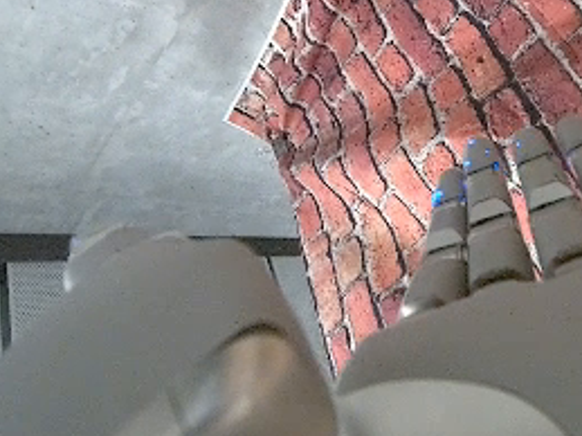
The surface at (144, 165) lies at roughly 1509 millimeters from the camera.
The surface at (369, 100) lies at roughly 984 millimeters from the camera.
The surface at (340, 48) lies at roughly 1045 millimeters from the camera.
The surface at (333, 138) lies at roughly 1038 millimeters from the camera.
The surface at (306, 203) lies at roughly 1084 millimeters from the camera.
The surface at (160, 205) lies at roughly 1683 millimeters from the camera.
